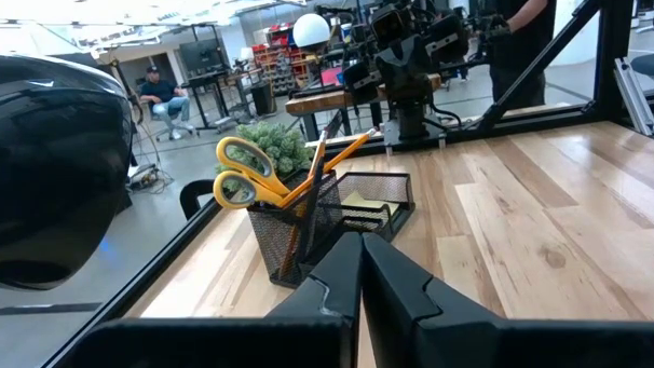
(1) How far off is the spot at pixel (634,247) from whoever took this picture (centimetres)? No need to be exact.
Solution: 33 centimetres
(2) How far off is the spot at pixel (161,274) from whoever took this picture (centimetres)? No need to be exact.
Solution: 47 centimetres
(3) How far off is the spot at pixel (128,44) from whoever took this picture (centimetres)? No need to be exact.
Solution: 444 centimetres
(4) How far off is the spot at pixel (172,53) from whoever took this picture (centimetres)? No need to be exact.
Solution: 455 centimetres
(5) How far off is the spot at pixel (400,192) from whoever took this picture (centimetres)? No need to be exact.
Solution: 54 centimetres
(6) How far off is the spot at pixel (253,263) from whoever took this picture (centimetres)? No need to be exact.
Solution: 45 centimetres
